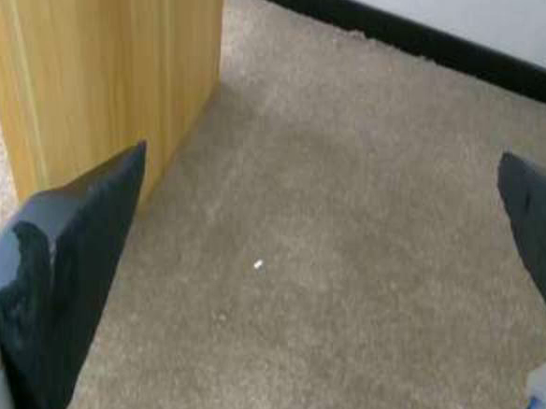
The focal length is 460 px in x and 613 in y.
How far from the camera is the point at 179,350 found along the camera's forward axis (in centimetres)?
49.6

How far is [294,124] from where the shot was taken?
72.9 centimetres

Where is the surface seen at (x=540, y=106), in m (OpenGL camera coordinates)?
(0.486, 0.133, -0.803)

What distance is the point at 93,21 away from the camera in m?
0.409

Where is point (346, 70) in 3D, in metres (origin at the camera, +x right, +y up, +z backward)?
(0.136, 0.188, -0.836)

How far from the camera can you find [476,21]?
74.4 centimetres

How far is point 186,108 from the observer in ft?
2.147

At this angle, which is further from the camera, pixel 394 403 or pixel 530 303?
pixel 530 303

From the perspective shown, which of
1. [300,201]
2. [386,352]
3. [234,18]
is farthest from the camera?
[234,18]

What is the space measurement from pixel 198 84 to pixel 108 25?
250 mm

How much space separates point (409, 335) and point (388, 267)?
0.250 feet

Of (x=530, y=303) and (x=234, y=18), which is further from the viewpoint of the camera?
(x=234, y=18)

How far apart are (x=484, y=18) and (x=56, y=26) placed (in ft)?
2.153

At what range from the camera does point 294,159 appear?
683mm

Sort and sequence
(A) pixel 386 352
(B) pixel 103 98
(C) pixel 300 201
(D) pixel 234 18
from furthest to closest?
1. (D) pixel 234 18
2. (C) pixel 300 201
3. (A) pixel 386 352
4. (B) pixel 103 98

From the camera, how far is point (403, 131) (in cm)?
75.2

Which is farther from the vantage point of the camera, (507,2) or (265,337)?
(507,2)

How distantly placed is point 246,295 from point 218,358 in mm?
68

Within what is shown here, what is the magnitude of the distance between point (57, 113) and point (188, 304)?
0.216 metres

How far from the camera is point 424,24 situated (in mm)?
776

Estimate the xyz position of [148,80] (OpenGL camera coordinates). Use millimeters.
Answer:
(-146, 109, -532)

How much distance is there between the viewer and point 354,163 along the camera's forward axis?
0.693 metres

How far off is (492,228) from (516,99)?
0.294 m
